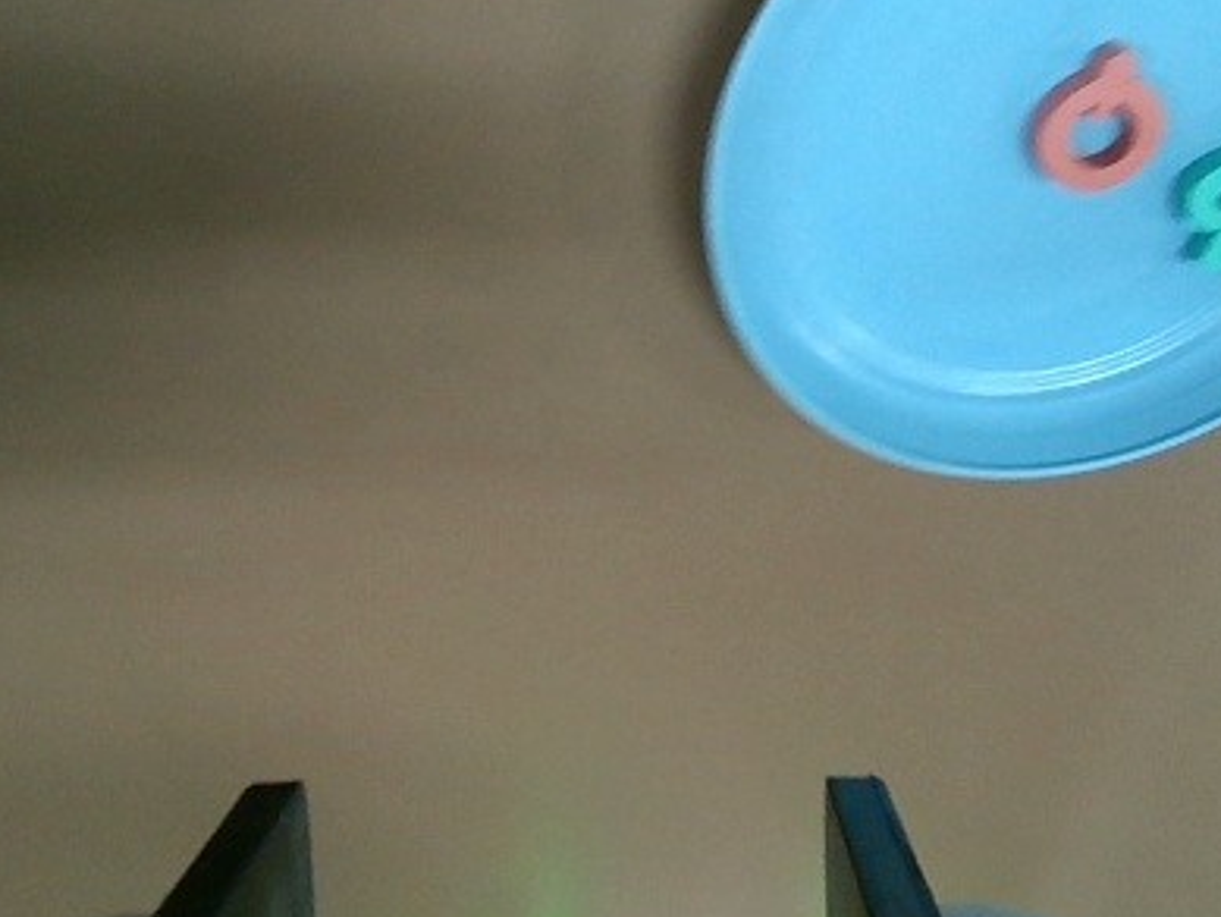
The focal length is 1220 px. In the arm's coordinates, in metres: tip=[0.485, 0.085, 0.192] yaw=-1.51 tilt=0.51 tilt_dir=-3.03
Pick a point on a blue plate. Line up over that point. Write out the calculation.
Blue plate: at (971, 309)
Going straight down, the gripper lands at: (574, 173)
Offset right in the image ~ 0.111 m
Offset up in the image ~ -0.045 m
Image right, in the arm's axes = (cos(yaw), sin(yaw)) = (cos(-1.51), sin(-1.51)) = (0.061, -0.998)
Image up, in the arm's axes = (-sin(yaw), cos(yaw)) = (0.998, 0.061)
Move = offset right * image right + offset up * image up = 0.111 * (0.061, -0.998) + (-0.045) * (0.998, 0.061) = (-0.038, -0.114) m
New position = tip + move = (0.485, 0.085) + (-0.038, -0.114) = (0.447, -0.029) m
Length of the move = sqrt((-0.038)**2 + (-0.114)**2) = 0.120 m
Lined up already (within 0.02 m)? 0.120 >= 0.02, so no
